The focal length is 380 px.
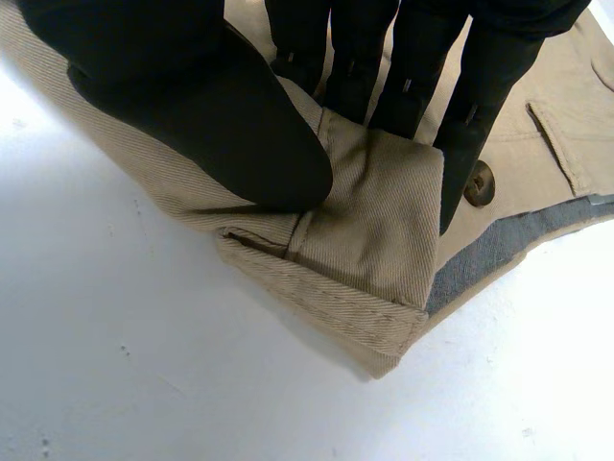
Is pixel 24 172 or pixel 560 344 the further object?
pixel 560 344

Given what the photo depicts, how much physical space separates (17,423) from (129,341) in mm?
25

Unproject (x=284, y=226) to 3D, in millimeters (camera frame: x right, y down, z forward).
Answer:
(-5, 0, 108)

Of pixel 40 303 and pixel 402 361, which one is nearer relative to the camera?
pixel 40 303

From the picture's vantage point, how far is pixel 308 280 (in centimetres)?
10.5

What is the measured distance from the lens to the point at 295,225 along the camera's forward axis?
0.361 feet

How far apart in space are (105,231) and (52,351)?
3.0 centimetres

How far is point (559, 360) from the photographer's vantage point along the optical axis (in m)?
0.155

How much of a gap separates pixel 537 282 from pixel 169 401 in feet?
0.512

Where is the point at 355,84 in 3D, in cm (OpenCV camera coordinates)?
(1.9, -5.3, 14.0)

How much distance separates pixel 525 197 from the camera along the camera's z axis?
18.1 centimetres

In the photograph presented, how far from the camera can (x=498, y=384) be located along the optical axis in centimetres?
13.7

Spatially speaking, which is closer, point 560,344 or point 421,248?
point 421,248

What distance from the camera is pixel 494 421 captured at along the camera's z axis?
0.131 meters

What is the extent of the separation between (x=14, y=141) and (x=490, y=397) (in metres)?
0.166

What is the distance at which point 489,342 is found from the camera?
141mm

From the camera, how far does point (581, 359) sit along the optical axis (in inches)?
6.35

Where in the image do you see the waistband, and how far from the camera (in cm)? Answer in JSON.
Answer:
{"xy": [499, 250], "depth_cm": 16.0}

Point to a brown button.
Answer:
(480,183)
